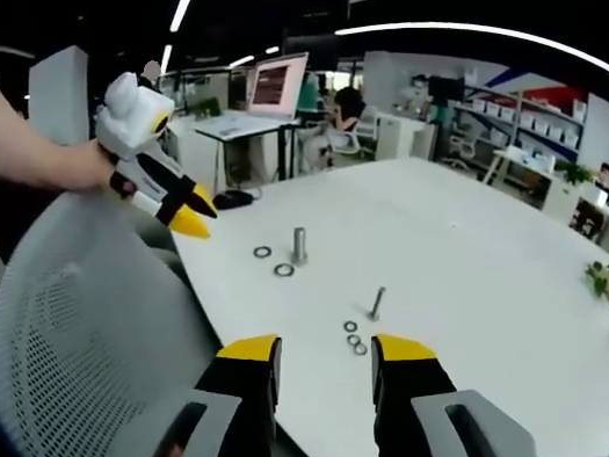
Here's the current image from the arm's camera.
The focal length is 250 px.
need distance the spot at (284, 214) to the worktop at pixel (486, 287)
I'd say 18 inches.
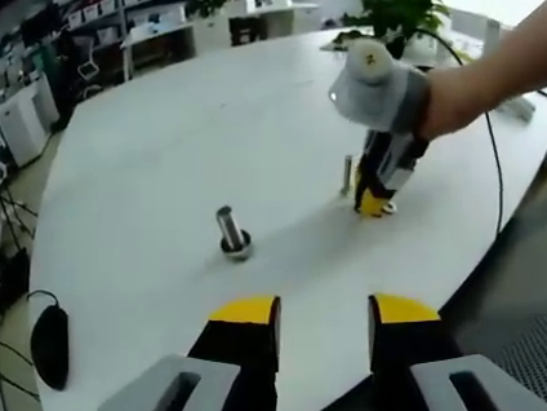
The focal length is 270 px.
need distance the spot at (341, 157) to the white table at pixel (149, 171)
I'd say 13 inches.
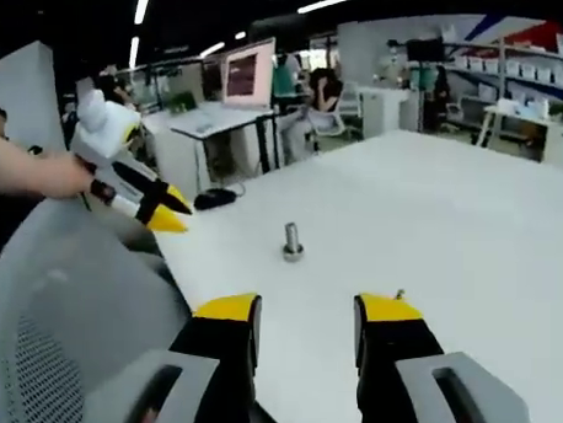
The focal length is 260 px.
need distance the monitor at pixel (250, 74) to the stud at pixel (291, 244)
I'd say 27 inches.
